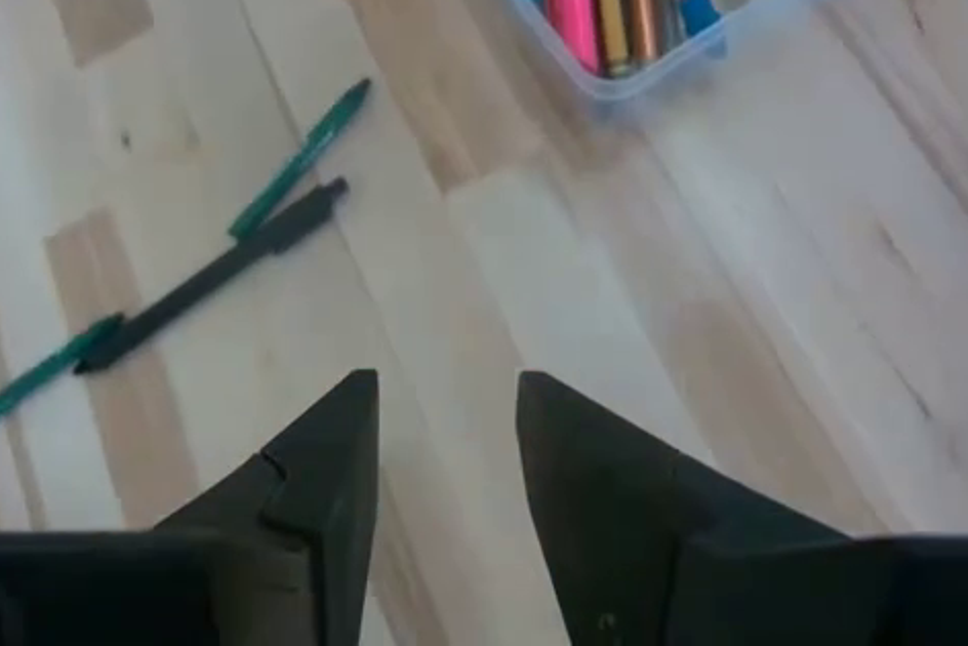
[request] Listing them right to left as the camera sees them, which should I name first, the black pen seen at (308, 214) or the yellow pencil seen at (618, 11)?
A: the black pen
B: the yellow pencil
[reply] B
[request] Which direction, left or right as seen in the image, should the black pen seen at (308, 214) be nudged to get it closer to the yellow pencil seen at (618, 11)?
A: right
B: left
[reply] A
[request] Which of the black pen seen at (308, 214) or the yellow pencil seen at (618, 11) leaves more empty space between itself and the bottom of the image?
A: the black pen
B: the yellow pencil
[reply] B
